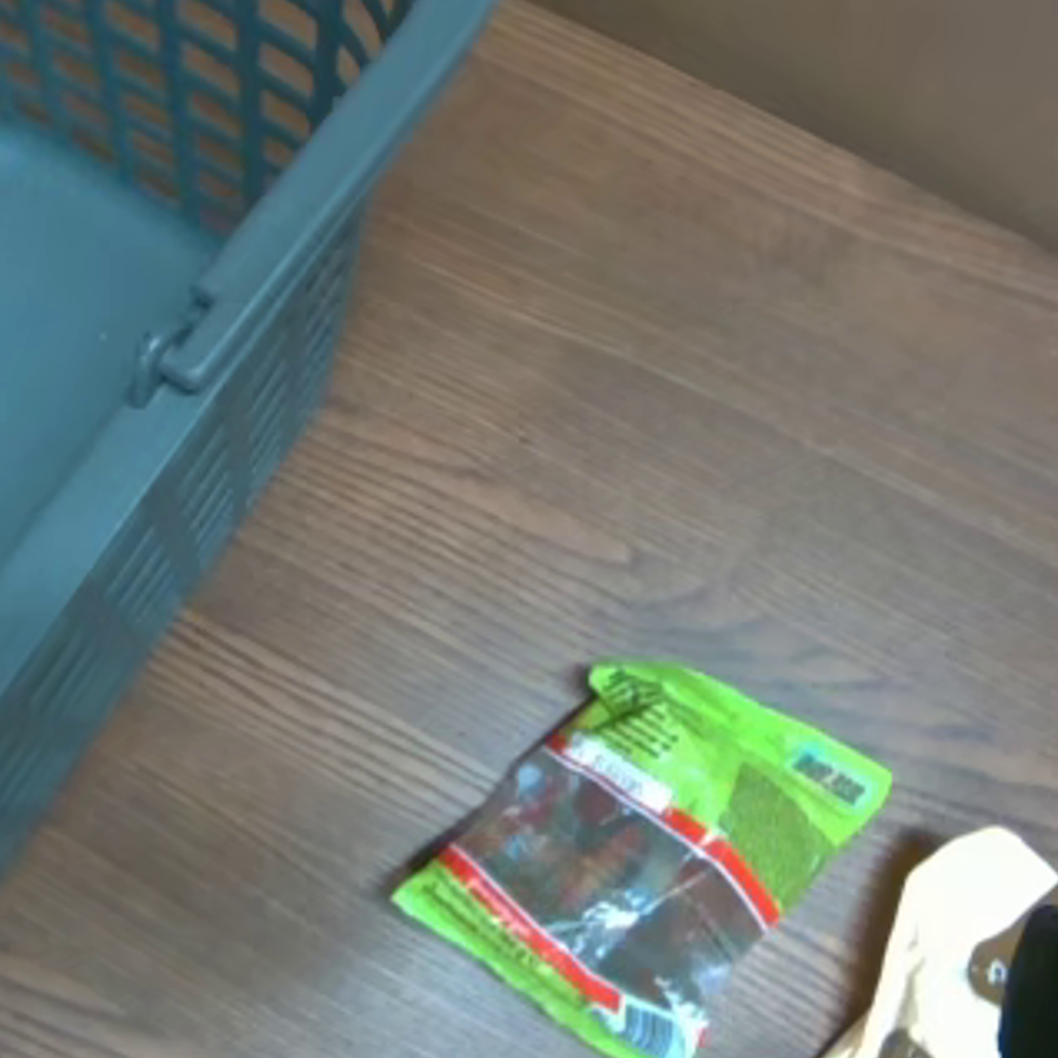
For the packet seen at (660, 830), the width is 12 centimetres.
